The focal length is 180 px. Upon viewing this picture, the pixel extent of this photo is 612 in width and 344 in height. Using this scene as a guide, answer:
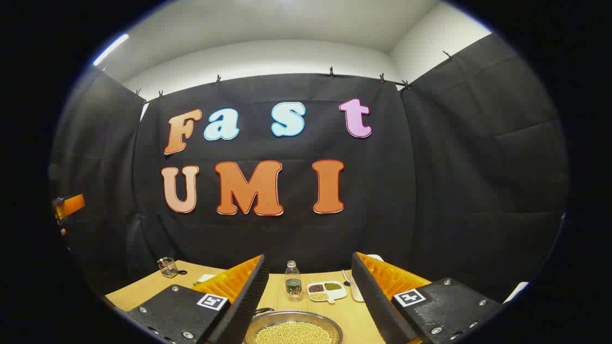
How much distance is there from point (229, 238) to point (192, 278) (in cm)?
33.9

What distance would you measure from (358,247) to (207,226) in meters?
0.855

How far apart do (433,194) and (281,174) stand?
859 mm

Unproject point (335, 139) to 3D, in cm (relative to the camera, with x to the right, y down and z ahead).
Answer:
(16.2, -20.2, 94.0)

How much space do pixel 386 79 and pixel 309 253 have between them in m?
1.539

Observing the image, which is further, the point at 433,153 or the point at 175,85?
the point at 175,85

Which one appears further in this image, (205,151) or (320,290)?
(205,151)

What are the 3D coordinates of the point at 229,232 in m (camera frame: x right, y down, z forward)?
(-0.411, 0.364, 0.820)

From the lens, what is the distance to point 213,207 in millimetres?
829

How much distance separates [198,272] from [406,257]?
1.228 meters

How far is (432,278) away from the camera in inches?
24.42

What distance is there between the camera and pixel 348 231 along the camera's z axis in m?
0.877

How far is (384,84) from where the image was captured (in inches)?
40.60

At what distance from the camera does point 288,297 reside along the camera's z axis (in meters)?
0.500

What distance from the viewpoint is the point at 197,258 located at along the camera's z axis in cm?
78.2

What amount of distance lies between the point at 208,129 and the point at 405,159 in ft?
3.918

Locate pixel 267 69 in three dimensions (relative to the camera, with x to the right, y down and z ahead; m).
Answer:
(-0.297, -0.906, 1.113)

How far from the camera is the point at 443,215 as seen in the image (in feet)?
2.305

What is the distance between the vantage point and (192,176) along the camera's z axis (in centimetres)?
83.0

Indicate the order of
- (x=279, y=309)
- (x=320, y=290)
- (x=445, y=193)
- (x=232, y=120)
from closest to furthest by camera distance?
(x=279, y=309), (x=320, y=290), (x=445, y=193), (x=232, y=120)

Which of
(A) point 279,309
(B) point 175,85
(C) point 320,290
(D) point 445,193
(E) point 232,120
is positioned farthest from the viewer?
(B) point 175,85

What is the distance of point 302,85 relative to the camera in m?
0.977
